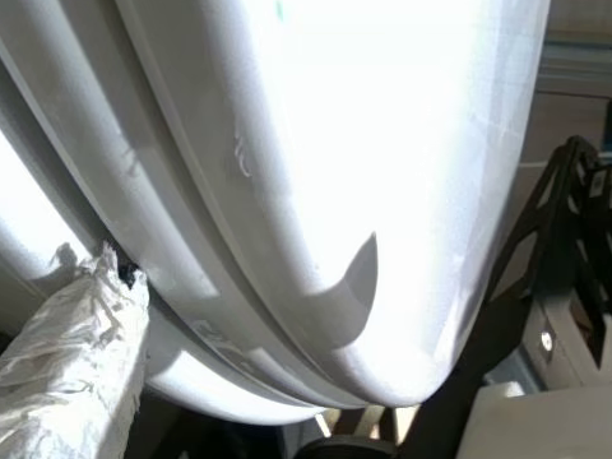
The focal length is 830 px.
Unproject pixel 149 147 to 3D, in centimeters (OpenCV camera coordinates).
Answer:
(-2.0, -1.0, 11.1)

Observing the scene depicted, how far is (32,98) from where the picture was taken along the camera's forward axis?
0.106 metres

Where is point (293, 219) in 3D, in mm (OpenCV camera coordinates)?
(-1, -1, 119)

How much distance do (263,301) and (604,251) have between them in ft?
1.801

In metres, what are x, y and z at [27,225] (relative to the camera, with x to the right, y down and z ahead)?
(-0.037, 0.000, 0.117)

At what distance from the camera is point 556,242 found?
58.8 cm

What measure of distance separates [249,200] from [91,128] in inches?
0.86

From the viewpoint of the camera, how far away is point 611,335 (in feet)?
2.037

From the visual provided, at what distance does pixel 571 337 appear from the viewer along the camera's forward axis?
0.560 meters

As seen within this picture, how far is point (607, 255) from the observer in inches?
24.88

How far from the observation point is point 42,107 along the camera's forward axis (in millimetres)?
106

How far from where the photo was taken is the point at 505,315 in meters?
0.518

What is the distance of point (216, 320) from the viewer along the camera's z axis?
0.142m

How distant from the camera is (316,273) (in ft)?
0.435

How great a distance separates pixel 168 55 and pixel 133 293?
0.041 metres
